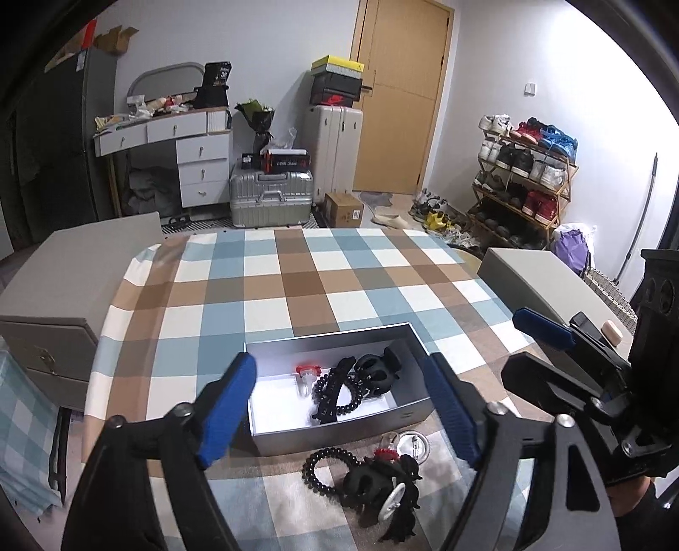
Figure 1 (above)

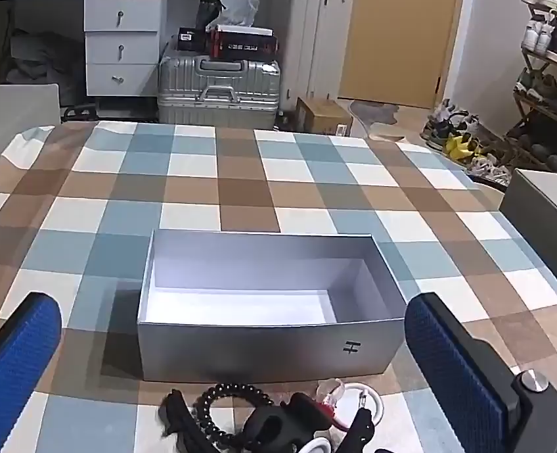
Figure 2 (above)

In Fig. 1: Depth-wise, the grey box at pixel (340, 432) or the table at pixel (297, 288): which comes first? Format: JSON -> {"result": "grey box"}
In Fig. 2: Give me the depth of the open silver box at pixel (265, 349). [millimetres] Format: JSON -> {"result_mm": 251}
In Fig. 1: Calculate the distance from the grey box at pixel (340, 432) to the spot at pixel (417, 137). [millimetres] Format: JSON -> {"result_mm": 2488}
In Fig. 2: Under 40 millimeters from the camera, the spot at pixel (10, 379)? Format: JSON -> {"result": false}
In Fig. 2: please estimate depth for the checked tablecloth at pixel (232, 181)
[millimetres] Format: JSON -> {"result_mm": 504}
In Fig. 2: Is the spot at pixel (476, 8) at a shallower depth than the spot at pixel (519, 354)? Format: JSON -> {"result": false}
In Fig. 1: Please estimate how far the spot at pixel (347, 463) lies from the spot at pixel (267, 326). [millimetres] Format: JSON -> {"result_mm": 203}
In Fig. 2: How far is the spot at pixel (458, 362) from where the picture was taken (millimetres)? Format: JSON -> {"result_mm": 83}
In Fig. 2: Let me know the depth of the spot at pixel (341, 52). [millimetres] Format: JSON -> {"result_mm": 1665}
